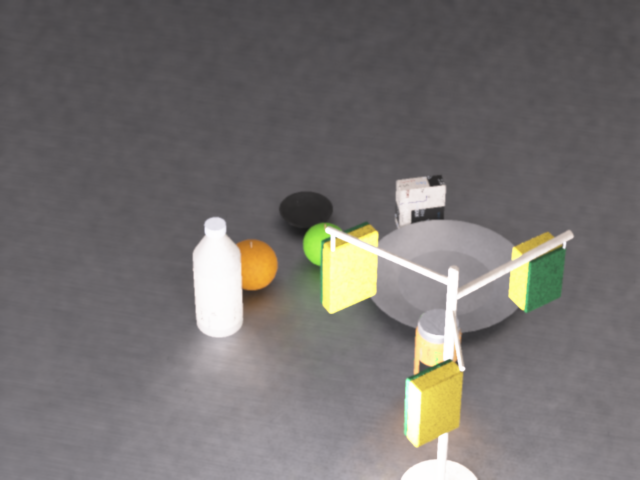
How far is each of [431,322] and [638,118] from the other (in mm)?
752

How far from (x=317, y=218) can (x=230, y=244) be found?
0.30m

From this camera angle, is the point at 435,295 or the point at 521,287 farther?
the point at 435,295

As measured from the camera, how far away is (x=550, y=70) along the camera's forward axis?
3.37 m

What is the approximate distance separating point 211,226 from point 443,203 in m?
0.43

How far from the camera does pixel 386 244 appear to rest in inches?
118.60

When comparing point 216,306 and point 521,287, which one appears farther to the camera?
point 216,306

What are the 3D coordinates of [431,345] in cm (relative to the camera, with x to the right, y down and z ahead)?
(15.5, 14.7, 270.1)

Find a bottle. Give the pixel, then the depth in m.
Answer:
[217,281], 2.811 m

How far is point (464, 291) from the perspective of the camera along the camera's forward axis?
7.895 feet

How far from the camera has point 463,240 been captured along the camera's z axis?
9.940ft

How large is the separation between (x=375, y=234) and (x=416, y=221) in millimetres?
580

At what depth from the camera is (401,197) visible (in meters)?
3.01

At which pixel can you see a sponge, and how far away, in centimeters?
(433, 402), 235.2 centimeters

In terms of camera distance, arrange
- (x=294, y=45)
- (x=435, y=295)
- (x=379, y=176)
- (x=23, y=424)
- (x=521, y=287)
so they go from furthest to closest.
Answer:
1. (x=294, y=45)
2. (x=379, y=176)
3. (x=435, y=295)
4. (x=23, y=424)
5. (x=521, y=287)

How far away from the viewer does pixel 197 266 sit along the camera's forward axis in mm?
2809

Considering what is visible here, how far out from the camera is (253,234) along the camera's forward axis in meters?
3.06

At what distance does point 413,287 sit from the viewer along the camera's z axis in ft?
9.71

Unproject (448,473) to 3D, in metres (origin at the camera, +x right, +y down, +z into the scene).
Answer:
(0.176, 0.320, 2.669)
